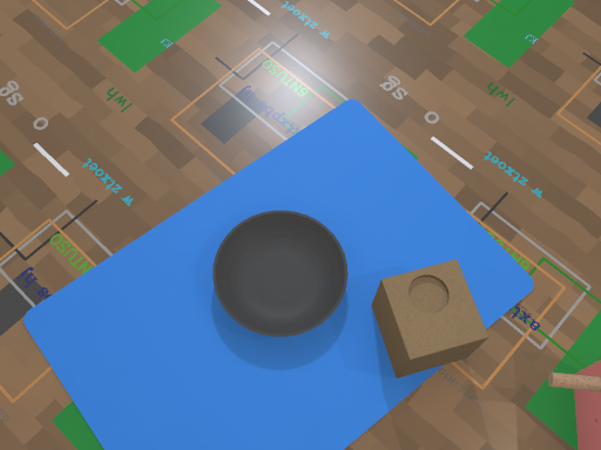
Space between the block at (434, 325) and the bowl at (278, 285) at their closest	29mm
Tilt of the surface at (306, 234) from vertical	53°
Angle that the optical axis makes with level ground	65°
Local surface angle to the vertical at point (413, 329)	90°
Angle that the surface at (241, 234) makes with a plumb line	44°
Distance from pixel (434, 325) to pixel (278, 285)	170mm
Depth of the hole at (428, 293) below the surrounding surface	6mm
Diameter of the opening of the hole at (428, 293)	37mm
